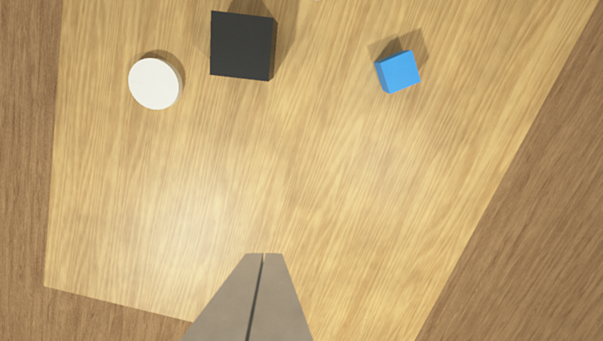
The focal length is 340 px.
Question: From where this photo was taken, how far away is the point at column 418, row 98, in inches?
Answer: About 14.8 inches.

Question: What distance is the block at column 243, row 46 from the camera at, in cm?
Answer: It's about 30.7 centimetres away.

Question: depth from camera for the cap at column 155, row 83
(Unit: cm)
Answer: The camera is 36.1 centimetres from the cap at column 155, row 83.

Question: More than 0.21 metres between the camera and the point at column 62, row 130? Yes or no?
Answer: Yes.

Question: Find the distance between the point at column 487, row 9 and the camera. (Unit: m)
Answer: Around 0.347 metres.

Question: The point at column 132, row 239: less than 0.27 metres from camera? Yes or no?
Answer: No.

